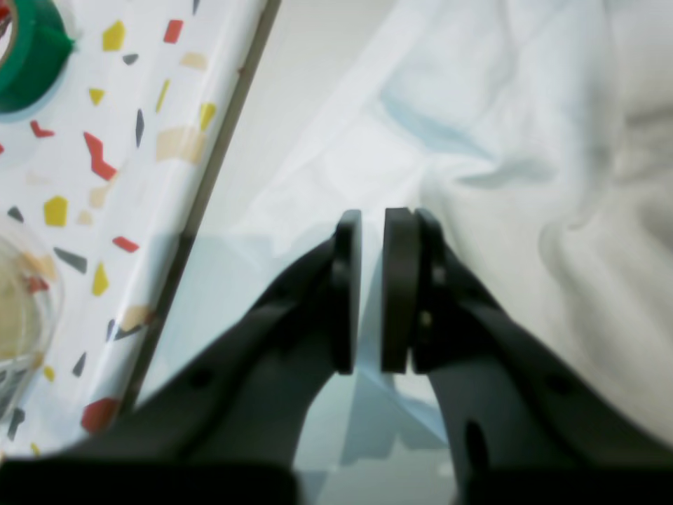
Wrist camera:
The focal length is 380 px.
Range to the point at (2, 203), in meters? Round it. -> 0.18 m
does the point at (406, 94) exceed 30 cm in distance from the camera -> nope
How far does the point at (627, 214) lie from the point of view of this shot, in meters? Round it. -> 0.12 m
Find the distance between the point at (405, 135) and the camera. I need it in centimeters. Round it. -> 14 cm
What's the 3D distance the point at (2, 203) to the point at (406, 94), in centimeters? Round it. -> 17 cm
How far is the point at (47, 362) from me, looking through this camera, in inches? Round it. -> 7 in
